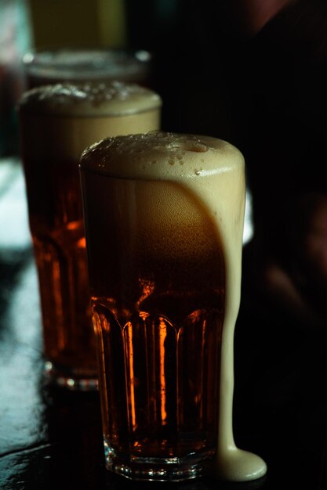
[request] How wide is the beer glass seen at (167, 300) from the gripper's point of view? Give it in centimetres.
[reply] 6.9
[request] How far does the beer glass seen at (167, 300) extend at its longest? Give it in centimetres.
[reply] 16.5
